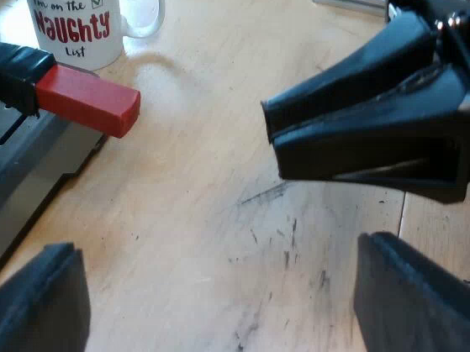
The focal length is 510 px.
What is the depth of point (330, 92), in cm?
21.3
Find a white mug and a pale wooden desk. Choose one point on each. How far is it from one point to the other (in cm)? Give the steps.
White mug: pixel (71, 7), depth ≈ 43.5 cm
Pale wooden desk: pixel (184, 176), depth ≈ 40.7 cm
Difference in the image plane ≈ 17.2 cm
Depth difference = 43.5 - 40.7 = 2.8 cm
Total distance = √(difference in the image plane² + depth difference²) = √(17.2² + 2.8²) = 17.4 cm
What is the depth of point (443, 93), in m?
0.181
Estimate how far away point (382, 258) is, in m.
0.103
